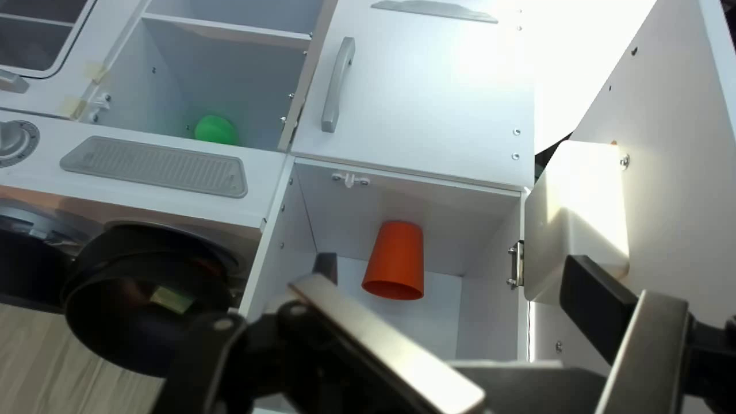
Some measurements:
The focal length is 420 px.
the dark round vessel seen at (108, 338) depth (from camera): 465 millimetres
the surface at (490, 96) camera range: 476 millimetres
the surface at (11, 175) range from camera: 419 millimetres
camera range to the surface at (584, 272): 148 millimetres
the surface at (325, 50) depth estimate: 497 millimetres
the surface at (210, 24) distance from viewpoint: 538 millimetres
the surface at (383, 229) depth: 532 millimetres
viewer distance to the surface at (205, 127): 668 millimetres
